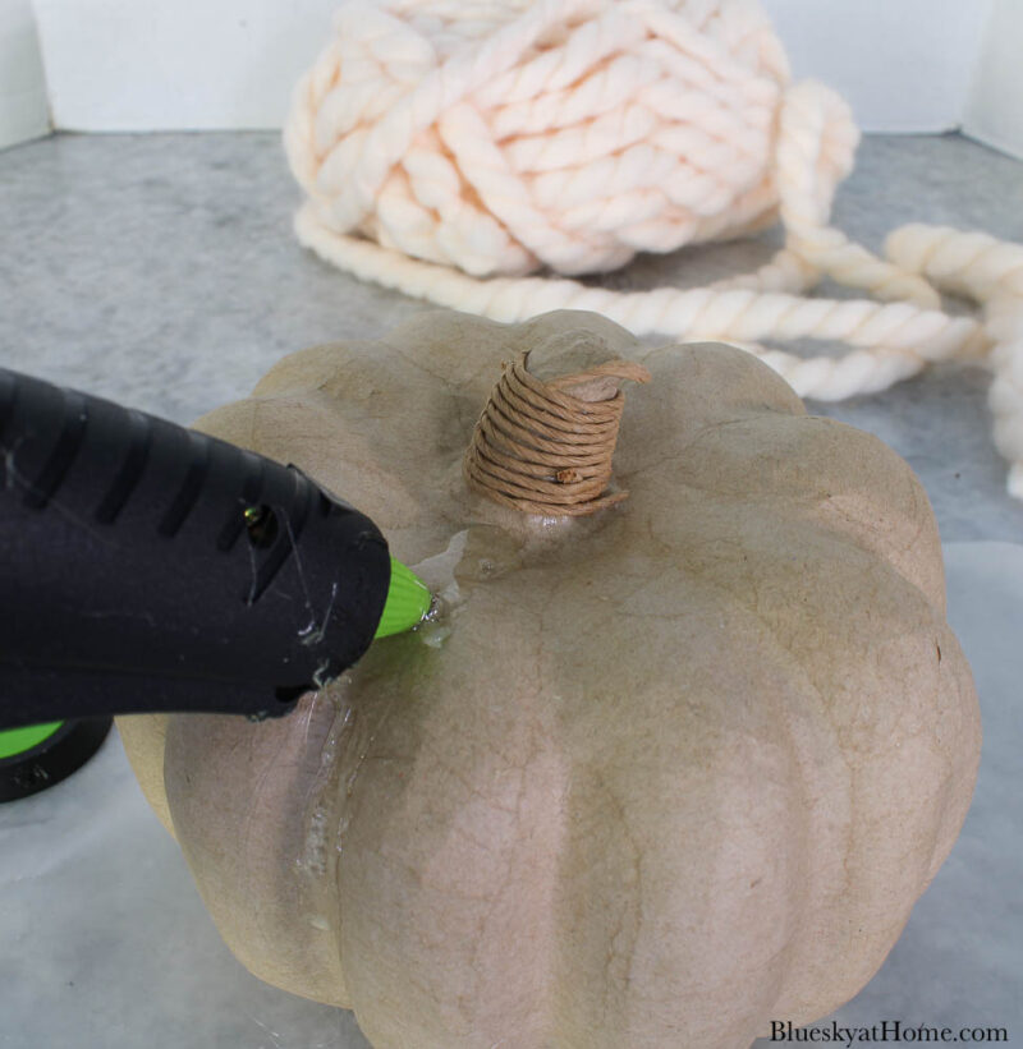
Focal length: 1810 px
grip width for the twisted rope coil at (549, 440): 3.4 cm.
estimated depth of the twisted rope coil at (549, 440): 37.4 cm.
